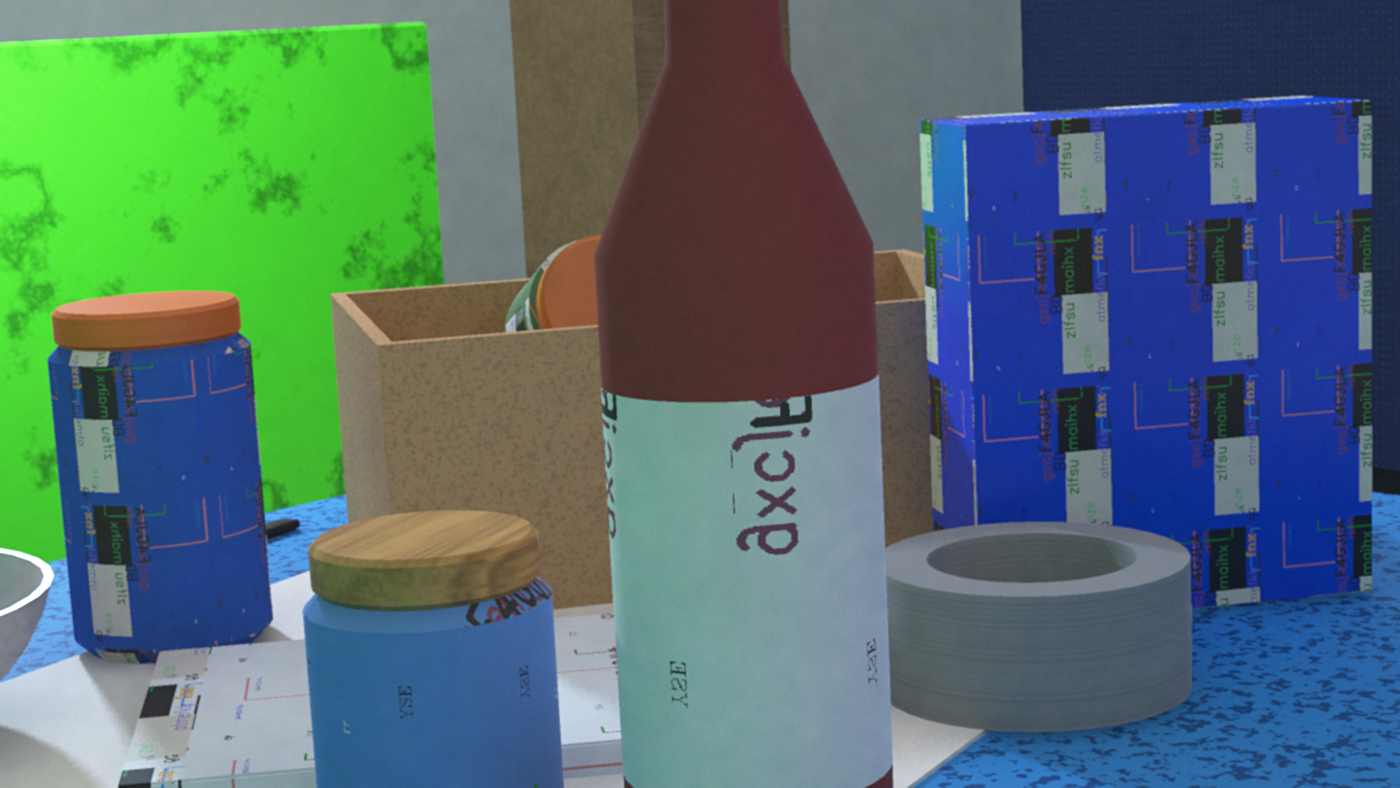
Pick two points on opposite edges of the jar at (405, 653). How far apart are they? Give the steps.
Physical size ≈ 7.2 cm
Edge pixels: (306, 660), (554, 645)
Size in pixels = √((554 - 306)² + (660 - 645)²) = 248 px
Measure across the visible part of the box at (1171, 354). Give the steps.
Physical size ≈ 17.8 cm
Edge pixels: (928, 363), (1371, 348)
Size in pixels = √((1371 - 928)² + (363 - 348)²) = 443 px
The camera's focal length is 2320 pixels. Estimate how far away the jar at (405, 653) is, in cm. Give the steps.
Depth = focal length · physical size / size in pixels = 2320 · 7.2 / 248 = 67.4 cm
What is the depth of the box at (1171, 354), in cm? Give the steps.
Depth = focal length · physical size / size in pixels = 2320 · 17.8 / 443 = 93.2 cm
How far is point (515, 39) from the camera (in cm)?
390.6
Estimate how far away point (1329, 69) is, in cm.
495.4
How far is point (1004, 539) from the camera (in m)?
0.883
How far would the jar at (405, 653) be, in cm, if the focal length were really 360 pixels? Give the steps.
Depth = focal length · physical size / size in pixels = 360 · 7.2 / 248 = 10.5 cm
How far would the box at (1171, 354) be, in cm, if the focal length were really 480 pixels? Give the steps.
Depth = focal length · physical size / size in pixels = 480 · 17.8 / 443 = 19.3 cm
